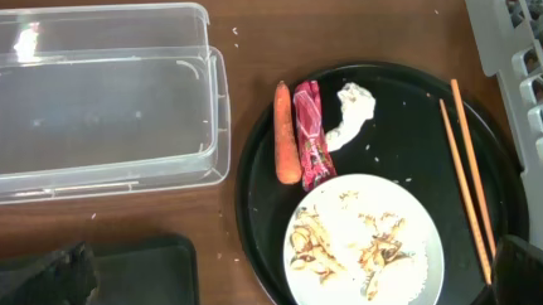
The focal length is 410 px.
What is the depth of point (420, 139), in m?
0.55
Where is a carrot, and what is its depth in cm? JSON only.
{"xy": [287, 160], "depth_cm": 48.9}
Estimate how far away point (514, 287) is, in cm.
8.8
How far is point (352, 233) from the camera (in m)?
0.48
